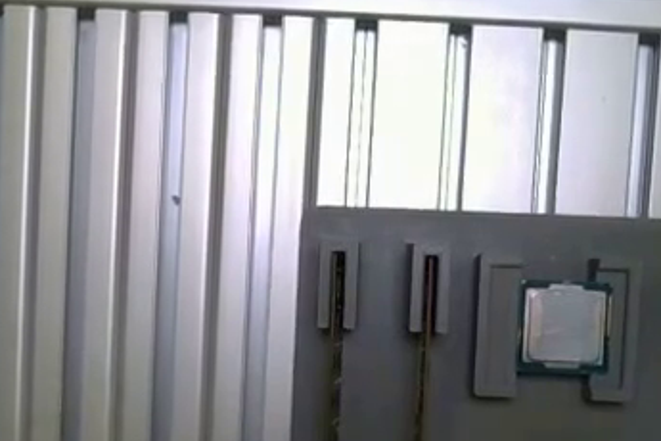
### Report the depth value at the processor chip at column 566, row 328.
302 millimeters

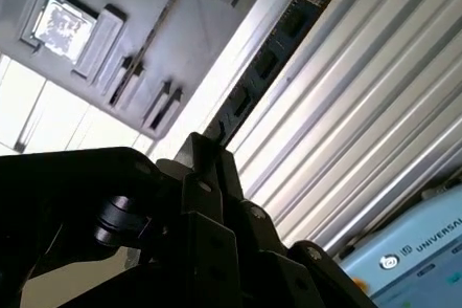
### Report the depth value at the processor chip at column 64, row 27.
296 millimeters

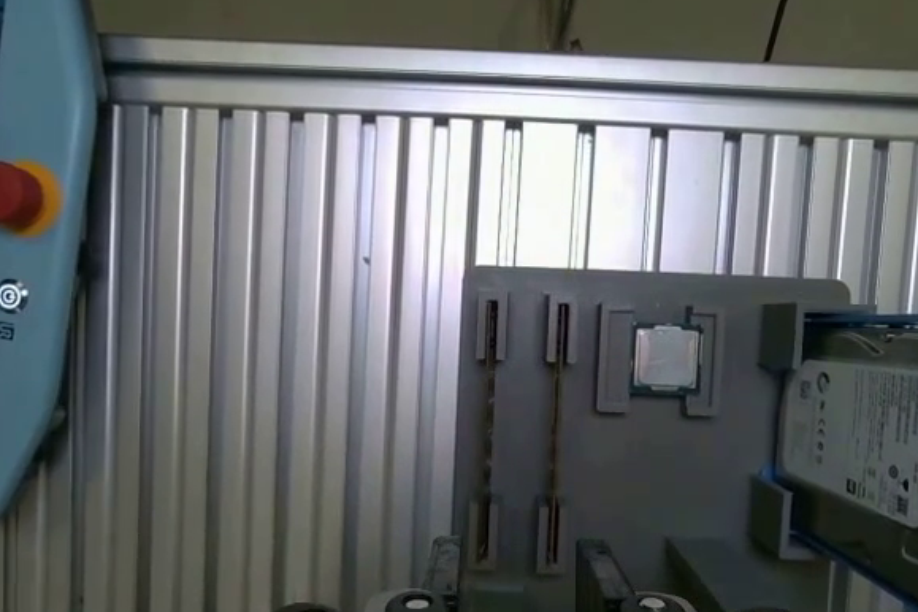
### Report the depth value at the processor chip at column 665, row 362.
324 millimeters

